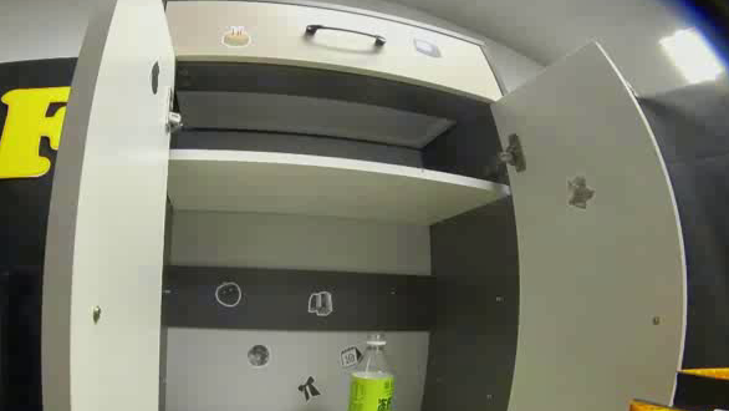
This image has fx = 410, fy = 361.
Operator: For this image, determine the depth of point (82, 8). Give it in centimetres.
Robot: The depth of point (82, 8) is 99.3 centimetres.
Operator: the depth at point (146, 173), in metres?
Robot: Point (146, 173) sits 0.286 metres from the camera.
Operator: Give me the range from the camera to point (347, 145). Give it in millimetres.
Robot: Relative to the camera, point (347, 145) sits at a depth of 812 millimetres.
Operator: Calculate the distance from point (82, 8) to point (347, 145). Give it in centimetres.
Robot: From point (82, 8) to point (347, 145) it is 108.9 centimetres.
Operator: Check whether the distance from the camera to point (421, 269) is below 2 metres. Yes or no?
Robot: Yes
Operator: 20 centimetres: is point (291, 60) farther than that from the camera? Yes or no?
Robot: Yes
